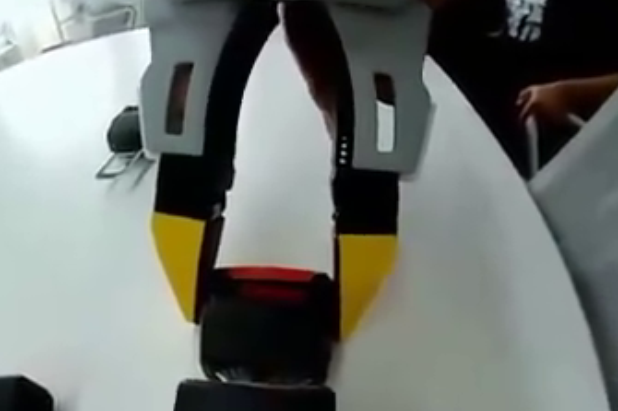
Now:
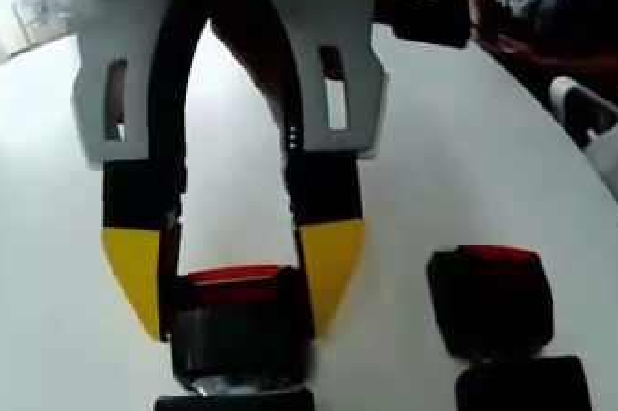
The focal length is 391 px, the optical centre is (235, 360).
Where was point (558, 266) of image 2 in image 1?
[407, 284]
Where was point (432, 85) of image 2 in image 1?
hidden
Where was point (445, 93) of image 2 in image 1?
hidden
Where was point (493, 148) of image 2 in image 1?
hidden
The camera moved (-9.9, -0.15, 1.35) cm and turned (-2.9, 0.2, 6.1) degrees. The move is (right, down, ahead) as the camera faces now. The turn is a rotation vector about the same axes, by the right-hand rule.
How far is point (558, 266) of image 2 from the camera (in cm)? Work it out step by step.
Same point in image 1: (407, 284)
Lens distortion: too large to triangulate
Estimated depth ≈ 15.4 cm
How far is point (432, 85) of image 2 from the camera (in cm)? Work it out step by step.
Same point in image 1: hidden, so can't triangulate
Estimated depth ≈ 23.4 cm
